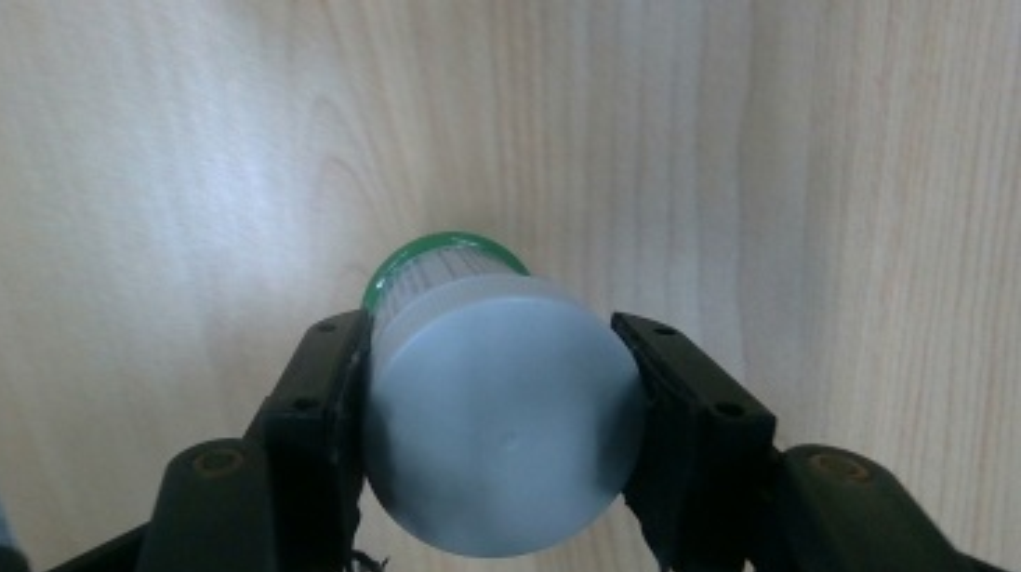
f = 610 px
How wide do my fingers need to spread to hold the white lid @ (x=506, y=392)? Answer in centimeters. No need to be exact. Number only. 4
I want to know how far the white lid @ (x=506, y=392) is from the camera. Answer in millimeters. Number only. 80
